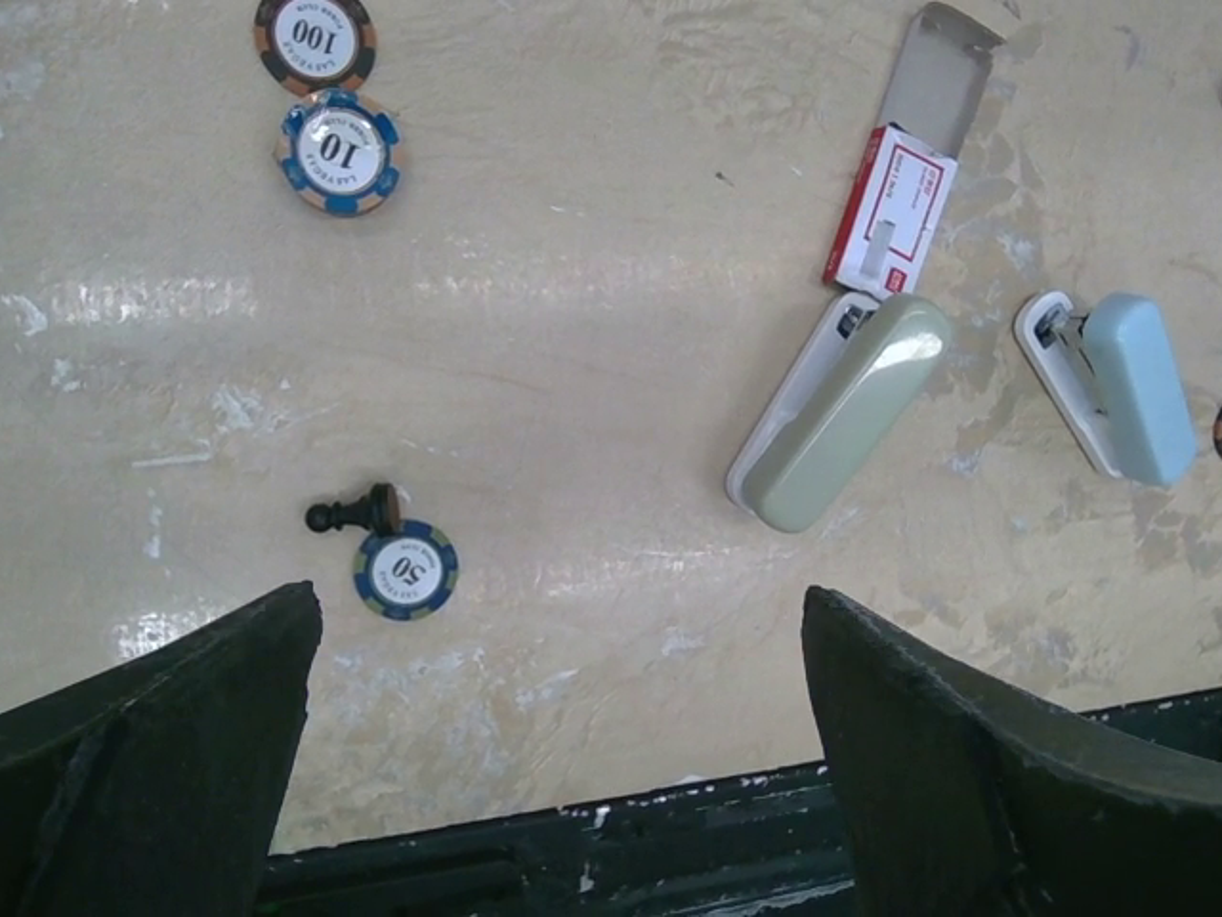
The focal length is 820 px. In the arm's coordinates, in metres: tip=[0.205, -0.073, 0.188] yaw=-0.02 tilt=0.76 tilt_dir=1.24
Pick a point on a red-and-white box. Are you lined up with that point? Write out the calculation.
Red-and-white box: at (904, 176)
Spot straight below the gripper: (449, 471)
Error right in the image ≈ 0.189 m
Error up in the image ≈ 0.121 m
Image right, in the arm's axes = (cos(yaw), sin(yaw)) = (cos(-0.02), sin(-0.02)) = (1.000, -0.020)
Image up, in the arm's axes = (-sin(yaw), cos(yaw)) = (0.020, 1.000)
Move = error right × image right + error up × image up = 0.189 × (1.000, -0.020) + 0.121 × (0.020, 1.000) = (0.191, 0.117) m
Target = tip + move = (0.205, -0.073) + (0.191, 0.117) = (0.396, 0.044) m
Length of the move = √(0.191² + 0.117²) = 0.224 m
Lined up (within 0.02 m)? 0.224 ≥ 0.02, so no
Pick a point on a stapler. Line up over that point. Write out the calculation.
Stapler: at (1100, 354)
Spot straight below the gripper: (449, 471)
Error right in the image ≈ 0.269 m
Error up in the image ≈ 0.047 m
Image right, in the arm's axes = (cos(yaw), sin(yaw)) = (cos(-0.02), sin(-0.02)) = (1.000, -0.020)
Image up, in the arm's axes = (-sin(yaw), cos(yaw)) = (0.020, 1.000)
Move = error right × image right + error up × image up = 0.269 × (1.000, -0.020) + 0.047 × (0.020, 1.000) = (0.270, 0.042) m
Target = tip + move = (0.205, -0.073) + (0.270, 0.042) = (0.475, -0.031) m
Length of the move = √(0.270² + 0.042²) = 0.273 m
Lined up to begin with (within 0.02 m)? 0.273 ≥ 0.02, so no
